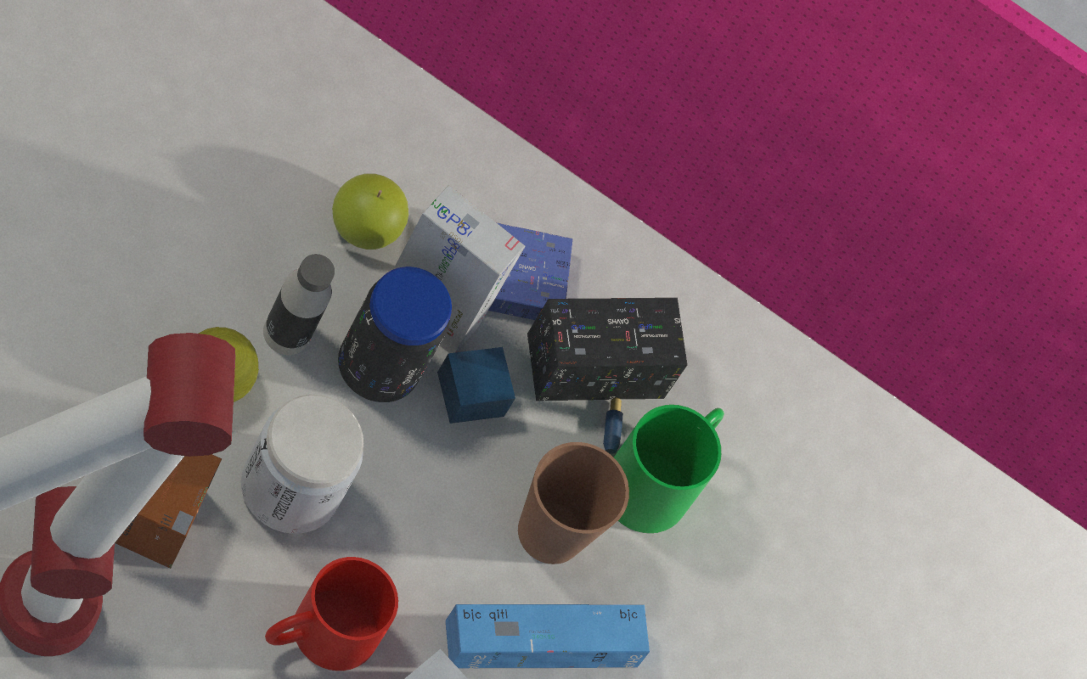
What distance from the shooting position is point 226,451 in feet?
12.51

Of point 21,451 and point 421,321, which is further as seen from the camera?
point 421,321

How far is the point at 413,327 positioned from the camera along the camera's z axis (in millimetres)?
3753

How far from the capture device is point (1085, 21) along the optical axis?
16.467 feet

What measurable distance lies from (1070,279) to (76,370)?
0.92 m

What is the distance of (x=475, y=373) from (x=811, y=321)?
1.859 feet

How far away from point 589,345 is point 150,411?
0.67m

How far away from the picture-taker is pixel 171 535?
3.70 m

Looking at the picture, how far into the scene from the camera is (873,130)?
158.19 inches

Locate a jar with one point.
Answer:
[395,334]

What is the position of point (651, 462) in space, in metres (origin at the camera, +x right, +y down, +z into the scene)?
(0.096, 0.109, 3.907)

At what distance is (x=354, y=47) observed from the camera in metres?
4.01

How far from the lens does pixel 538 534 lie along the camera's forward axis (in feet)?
12.44

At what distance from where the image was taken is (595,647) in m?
3.78

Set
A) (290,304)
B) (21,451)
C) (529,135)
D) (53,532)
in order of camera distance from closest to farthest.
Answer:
(21,451) < (53,532) < (290,304) < (529,135)

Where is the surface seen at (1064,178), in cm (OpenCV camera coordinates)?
(46.3, -14.3, 391.4)

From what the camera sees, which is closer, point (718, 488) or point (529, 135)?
point (718, 488)

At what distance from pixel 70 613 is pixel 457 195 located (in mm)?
487
